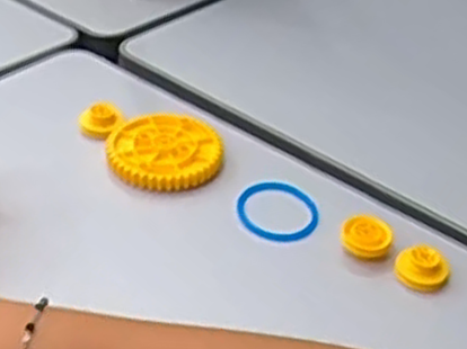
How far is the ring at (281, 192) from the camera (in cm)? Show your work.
Opposite edges: (235, 212), (319, 212)
Real size: about 5.7 cm
Apparent size = 319 - 235 = 84 px
Focal length: about 840 px
Depth = focal length * real size / apparent size = 840 * 5.7 / 84 = 57.0 cm
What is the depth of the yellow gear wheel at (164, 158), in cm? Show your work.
Opposite edges: (104, 151), (224, 151)
Real size: about 8.7 cm
Apparent size = 224 - 104 = 120 px
Depth = focal length * real size / apparent size = 840 * 8.7 / 120 = 60.9 cm
